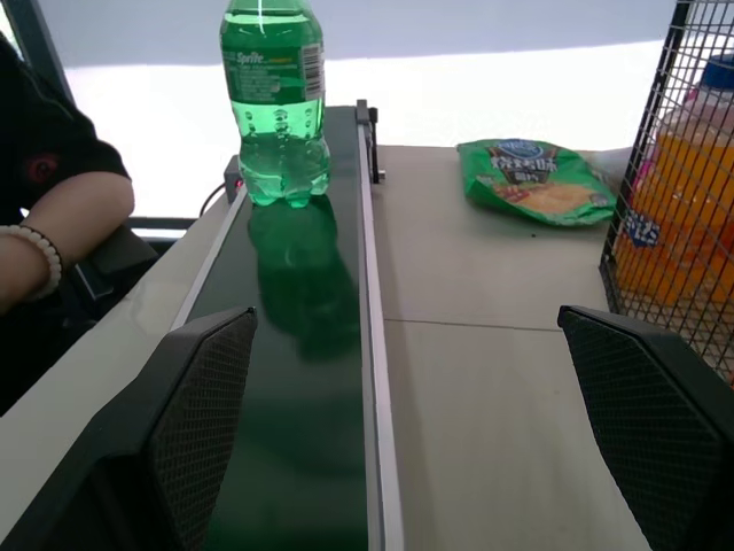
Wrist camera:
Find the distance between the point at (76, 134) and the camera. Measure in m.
0.536
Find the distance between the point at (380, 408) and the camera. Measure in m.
0.172
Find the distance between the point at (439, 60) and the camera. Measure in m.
0.728
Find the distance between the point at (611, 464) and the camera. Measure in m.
0.083
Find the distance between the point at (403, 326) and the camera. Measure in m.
0.319
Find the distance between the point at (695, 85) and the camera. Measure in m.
0.281
